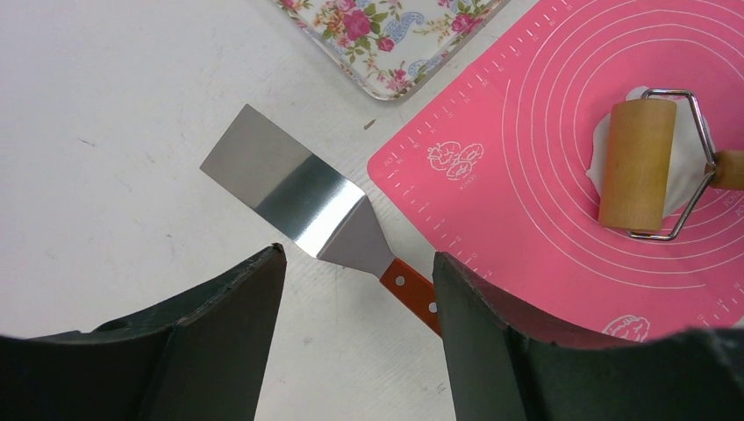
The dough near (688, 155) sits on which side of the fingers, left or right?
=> right
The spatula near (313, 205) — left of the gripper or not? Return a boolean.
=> true
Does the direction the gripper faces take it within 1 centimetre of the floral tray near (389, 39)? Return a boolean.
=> false
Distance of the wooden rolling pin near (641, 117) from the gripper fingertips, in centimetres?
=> 25.5 centimetres
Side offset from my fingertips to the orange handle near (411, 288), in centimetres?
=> 3.4 centimetres to the right
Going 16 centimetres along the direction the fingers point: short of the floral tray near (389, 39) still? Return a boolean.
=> true
